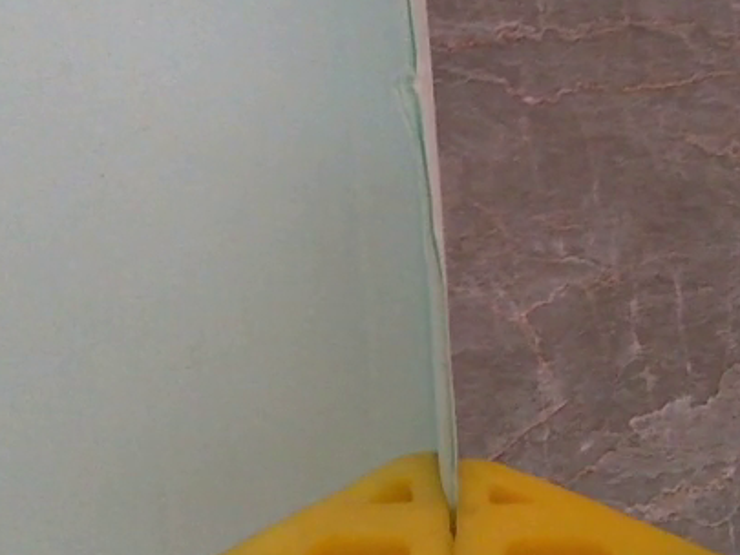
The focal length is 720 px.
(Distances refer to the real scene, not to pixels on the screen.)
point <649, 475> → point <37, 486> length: 5.3 in
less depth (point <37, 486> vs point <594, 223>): point <37, 486>
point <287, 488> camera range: 5.7 in
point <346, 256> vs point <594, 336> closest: point <346, 256>
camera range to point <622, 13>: 6.9 in
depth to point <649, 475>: 7.0 in
